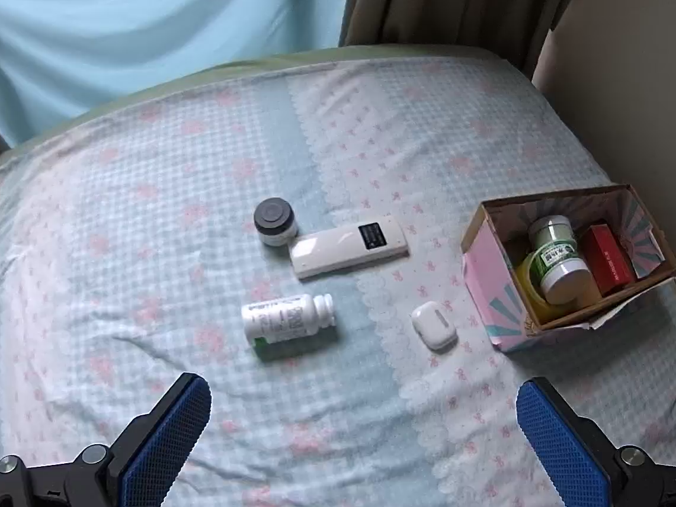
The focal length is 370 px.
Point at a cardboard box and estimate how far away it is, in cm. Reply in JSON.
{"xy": [623, 212], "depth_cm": 50.3}
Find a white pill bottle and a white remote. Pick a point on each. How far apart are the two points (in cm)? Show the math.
White pill bottle: pixel (284, 319), depth ≈ 39.4 cm
White remote: pixel (376, 238), depth ≈ 48.4 cm
Offset in the image plane ≈ 14.2 cm
Depth offset = 48.4 - 39.4 = 9.0 cm
Total distance = sqrt(offset in the image plane^2 + depth offset^2) = sqrt(14.2^2 + 9.0^2) = 16.8 cm
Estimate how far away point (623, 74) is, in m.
0.624
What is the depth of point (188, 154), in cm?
54.1
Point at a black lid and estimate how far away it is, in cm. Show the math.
Pixel: (274, 215)
Opposite edges: (254, 220), (293, 211)
Size in the image = sqrt((293 - 254)^2 + (220 - 211)^2) = 40 px
True size ≈ 5.2 cm
Depth = focal length * true size / size in the image = 370 * 5.2 / 40 = 48.1 cm
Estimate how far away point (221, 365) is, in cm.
40.2
